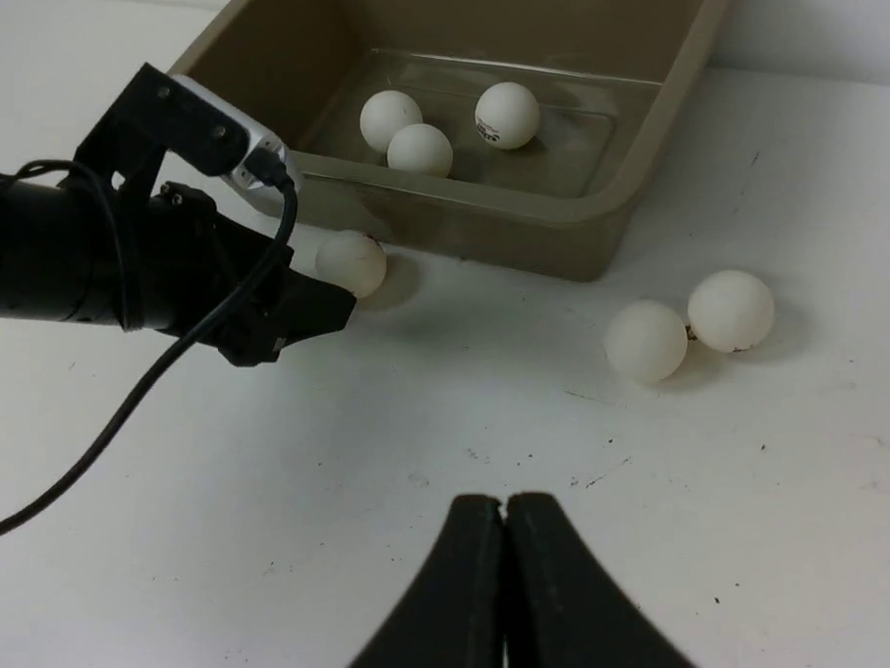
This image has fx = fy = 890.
Seen from the camera, the ball at pixel (731, 301) lies at a depth of 17in.
